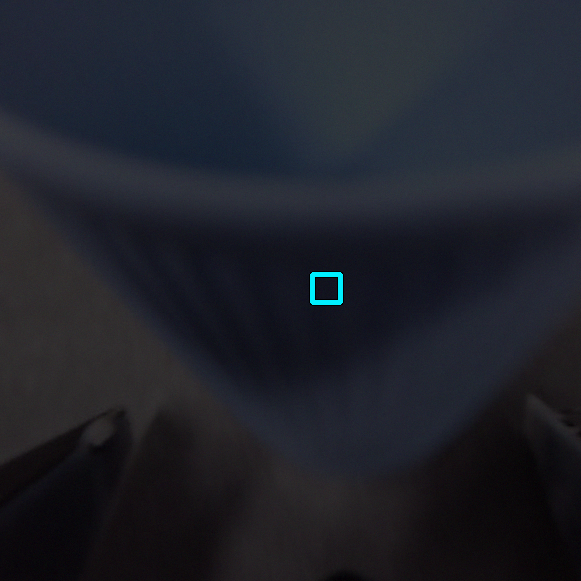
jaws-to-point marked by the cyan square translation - left: 2 mm, up: 52 mm, back: 46 mm
